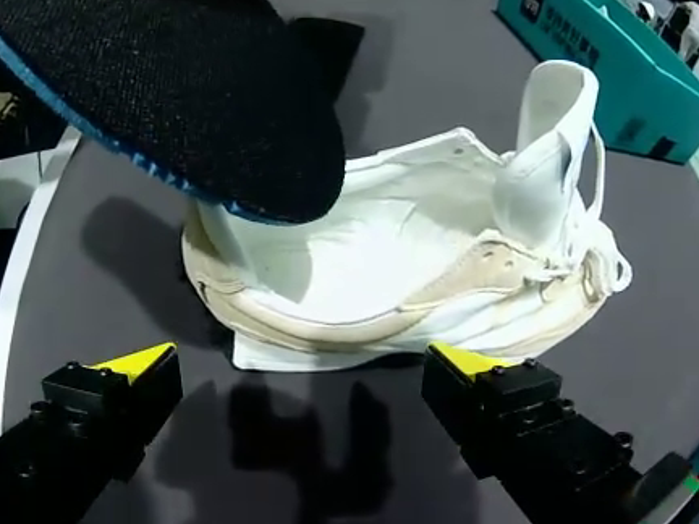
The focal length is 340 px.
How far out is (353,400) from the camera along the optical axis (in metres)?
0.199

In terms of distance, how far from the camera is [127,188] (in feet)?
0.806

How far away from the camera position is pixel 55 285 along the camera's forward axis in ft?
0.659

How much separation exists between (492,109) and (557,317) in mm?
255

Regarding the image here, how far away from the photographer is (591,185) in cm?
30.4

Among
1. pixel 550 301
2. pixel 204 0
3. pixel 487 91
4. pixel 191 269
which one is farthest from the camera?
pixel 487 91

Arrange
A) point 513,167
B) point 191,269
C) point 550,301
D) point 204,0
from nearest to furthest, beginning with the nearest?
point 204,0
point 513,167
point 191,269
point 550,301

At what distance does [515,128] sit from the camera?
324mm

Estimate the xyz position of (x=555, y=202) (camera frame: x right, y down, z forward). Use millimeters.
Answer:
(80, -20, 113)

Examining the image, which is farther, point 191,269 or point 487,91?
point 487,91

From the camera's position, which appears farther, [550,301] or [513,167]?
[550,301]

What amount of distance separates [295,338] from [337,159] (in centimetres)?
7.7

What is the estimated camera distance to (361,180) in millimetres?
161

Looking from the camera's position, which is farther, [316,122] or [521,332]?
[521,332]

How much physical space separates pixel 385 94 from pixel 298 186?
280 mm

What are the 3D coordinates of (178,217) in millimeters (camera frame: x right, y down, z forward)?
(-131, -33, 239)

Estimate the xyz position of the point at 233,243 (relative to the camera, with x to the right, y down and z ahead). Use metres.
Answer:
(-0.040, -0.006, 0.113)

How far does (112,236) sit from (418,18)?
0.504 meters

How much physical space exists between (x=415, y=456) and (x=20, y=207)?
0.784 meters

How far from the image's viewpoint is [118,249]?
222 millimetres

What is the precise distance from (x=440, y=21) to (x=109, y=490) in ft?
2.188

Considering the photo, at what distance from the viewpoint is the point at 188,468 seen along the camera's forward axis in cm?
16.7

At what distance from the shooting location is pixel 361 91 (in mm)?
322
